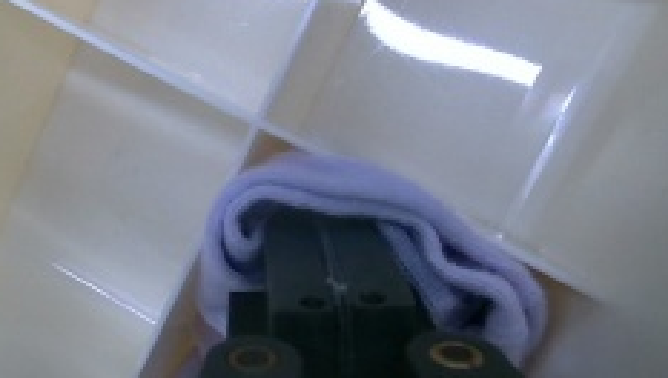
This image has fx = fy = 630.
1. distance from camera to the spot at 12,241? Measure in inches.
5.8in.
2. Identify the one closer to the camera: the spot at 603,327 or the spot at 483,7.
The spot at 603,327.
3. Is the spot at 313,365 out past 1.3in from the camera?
Yes.
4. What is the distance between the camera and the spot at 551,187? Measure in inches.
5.4in.
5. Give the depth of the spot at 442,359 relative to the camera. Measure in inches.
2.8in.
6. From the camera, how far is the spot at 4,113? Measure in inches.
5.0in.
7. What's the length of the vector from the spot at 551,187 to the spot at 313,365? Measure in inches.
3.1in.
